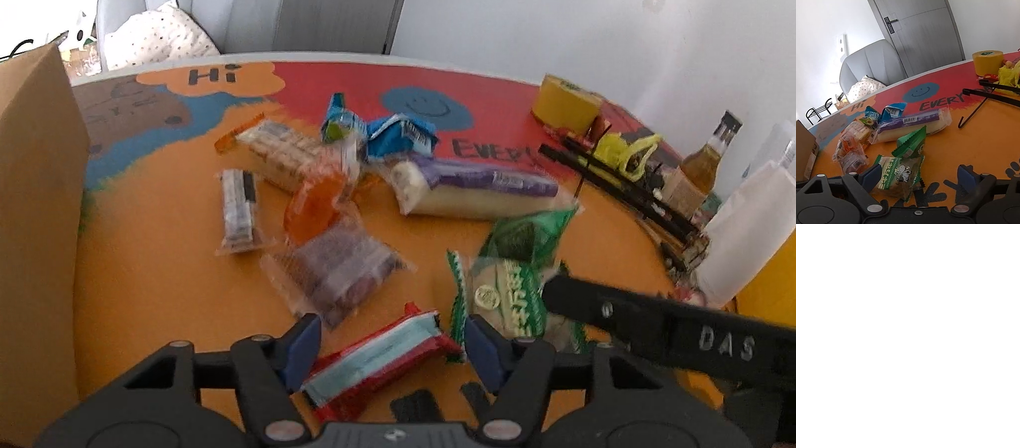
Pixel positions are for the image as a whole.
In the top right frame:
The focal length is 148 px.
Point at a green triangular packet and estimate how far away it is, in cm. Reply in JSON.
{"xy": [912, 142], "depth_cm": 18.0}
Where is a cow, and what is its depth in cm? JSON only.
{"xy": [898, 174], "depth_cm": 16.7}
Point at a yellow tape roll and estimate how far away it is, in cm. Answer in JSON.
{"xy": [987, 61], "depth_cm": 28.2}
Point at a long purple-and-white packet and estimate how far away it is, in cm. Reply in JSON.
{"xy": [912, 124], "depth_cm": 22.2}
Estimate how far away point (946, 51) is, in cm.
169.0
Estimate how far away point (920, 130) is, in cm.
18.3
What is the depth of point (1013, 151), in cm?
15.8
